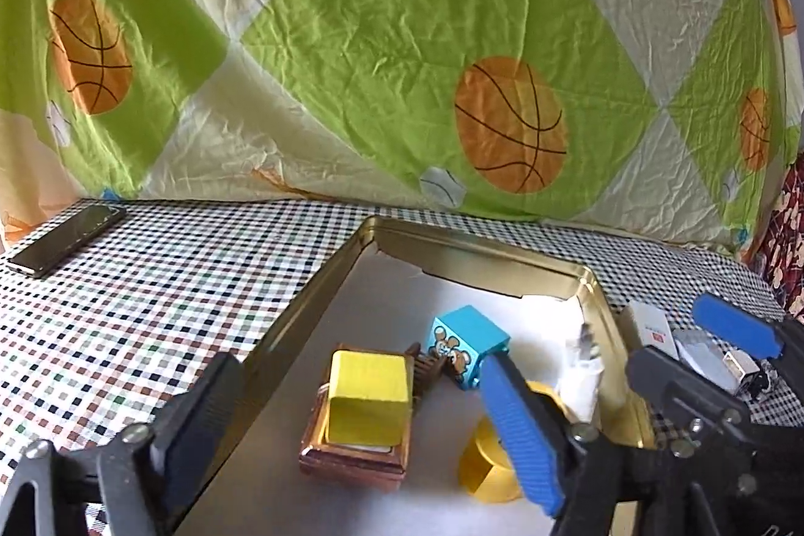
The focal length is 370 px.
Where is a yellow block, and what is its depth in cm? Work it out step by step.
Pixel: (368, 385)
Endpoints: (328, 396), (410, 402)
Apparent span = √((410 - 328)² + (402 - 396)²) = 82 px
Actual span ≈ 2.8 cm
Depth = focal length × actual span / apparent span = 370 × 2.8 / 82 = 12.6 cm
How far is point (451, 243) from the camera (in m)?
0.301
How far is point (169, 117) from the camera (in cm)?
37.5
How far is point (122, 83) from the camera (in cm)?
34.2
